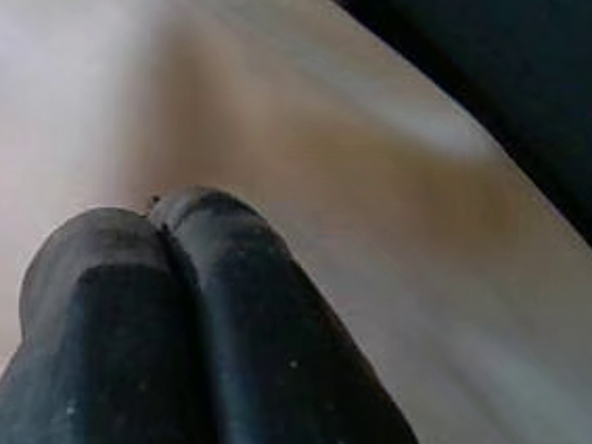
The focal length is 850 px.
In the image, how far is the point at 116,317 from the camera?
0.063 m

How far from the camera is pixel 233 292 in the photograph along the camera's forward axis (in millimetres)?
69

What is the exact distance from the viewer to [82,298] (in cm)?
6.5

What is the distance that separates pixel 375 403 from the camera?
0.063 m

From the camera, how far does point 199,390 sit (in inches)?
2.42

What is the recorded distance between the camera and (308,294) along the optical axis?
71 millimetres

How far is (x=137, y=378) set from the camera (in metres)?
0.059

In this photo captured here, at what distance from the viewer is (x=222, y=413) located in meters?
0.060
